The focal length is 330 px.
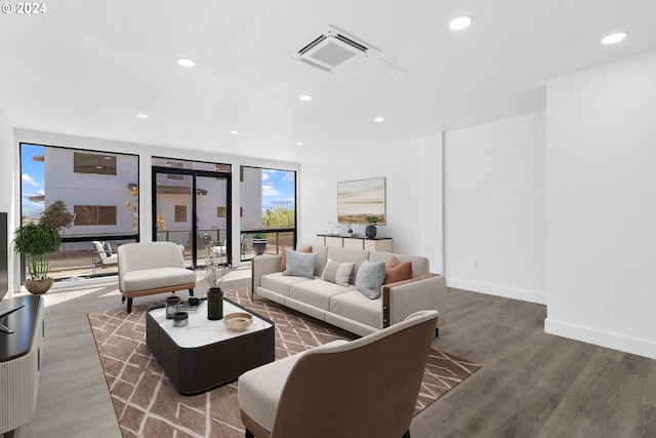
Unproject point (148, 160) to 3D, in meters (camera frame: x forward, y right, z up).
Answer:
(6.20, -3.42, 1.11)

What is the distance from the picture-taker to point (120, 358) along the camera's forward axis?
2.80m

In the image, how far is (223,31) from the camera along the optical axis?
235cm

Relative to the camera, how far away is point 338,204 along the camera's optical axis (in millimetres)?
7480

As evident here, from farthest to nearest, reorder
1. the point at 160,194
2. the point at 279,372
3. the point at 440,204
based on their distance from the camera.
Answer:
the point at 160,194, the point at 440,204, the point at 279,372

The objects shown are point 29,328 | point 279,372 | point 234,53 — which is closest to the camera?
point 279,372

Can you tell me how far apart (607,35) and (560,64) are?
47 cm

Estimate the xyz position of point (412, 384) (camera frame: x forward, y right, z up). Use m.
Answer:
(1.38, 0.36, -0.70)

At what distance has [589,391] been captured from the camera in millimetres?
2283

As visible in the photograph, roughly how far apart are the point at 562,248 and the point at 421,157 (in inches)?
120

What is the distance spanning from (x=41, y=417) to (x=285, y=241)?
21.4 feet

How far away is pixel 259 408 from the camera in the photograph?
4.83 feet

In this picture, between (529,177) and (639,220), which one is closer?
(639,220)

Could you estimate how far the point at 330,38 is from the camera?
8.02 feet

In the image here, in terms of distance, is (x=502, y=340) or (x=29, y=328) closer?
(x=29, y=328)

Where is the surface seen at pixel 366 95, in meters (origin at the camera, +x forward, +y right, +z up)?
(3.70, 0.44, 1.39)

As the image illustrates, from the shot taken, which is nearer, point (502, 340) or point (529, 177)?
point (502, 340)

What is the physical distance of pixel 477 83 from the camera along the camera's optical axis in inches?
133

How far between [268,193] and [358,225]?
8.45 ft

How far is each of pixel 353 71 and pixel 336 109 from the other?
1163 mm

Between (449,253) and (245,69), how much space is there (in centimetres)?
423

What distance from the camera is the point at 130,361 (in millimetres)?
2750

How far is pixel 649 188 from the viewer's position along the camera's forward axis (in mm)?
2787
